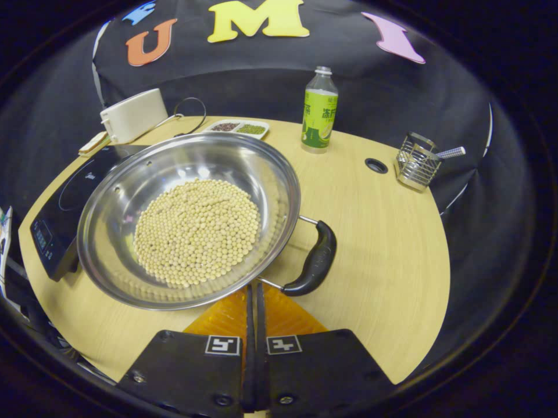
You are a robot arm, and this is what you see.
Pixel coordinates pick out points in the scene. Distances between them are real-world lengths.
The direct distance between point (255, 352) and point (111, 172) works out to 283 millimetres.
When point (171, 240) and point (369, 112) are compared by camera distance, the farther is point (369, 112).
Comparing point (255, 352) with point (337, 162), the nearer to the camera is point (255, 352).
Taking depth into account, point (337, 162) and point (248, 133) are 210 millimetres apart.
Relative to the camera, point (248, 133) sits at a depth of 394 millimetres.
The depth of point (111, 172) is 177 millimetres.
